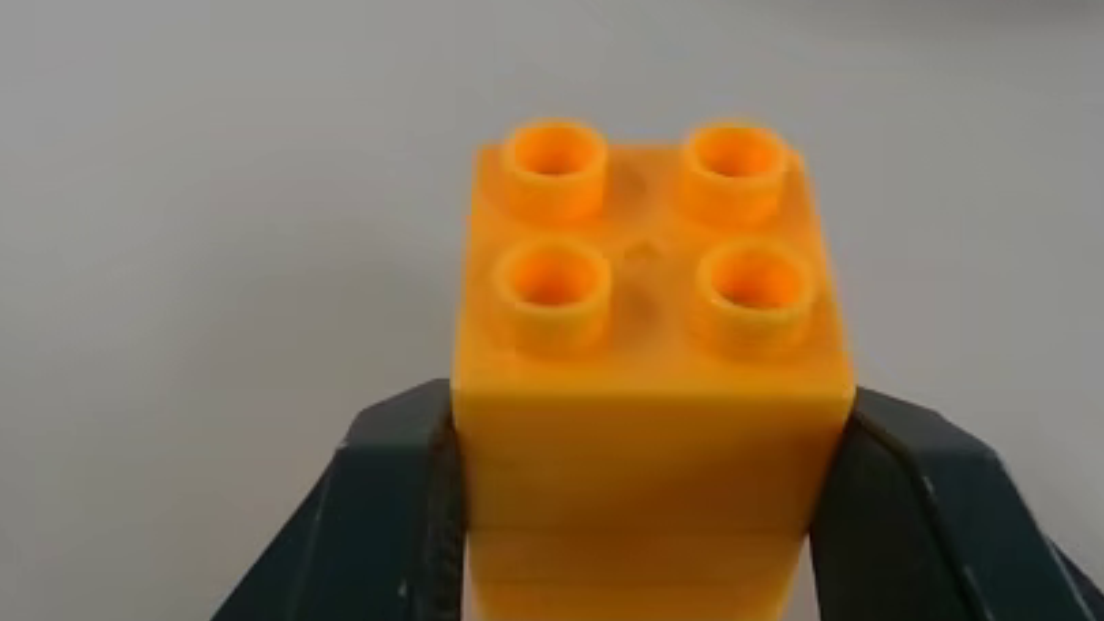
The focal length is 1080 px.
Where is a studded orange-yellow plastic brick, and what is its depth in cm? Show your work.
Pixel: (650, 360)
Endpoints: (456, 375), (851, 375)
Size in the image = 851 − 456 = 395 px
Real size ≈ 3.1 cm
Distance = focal length × real size ÷ size in the image = 1080 × 3.1 ÷ 395 = 8.5 cm
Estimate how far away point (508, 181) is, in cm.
9.7
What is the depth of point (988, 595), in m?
0.07
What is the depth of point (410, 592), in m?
0.07
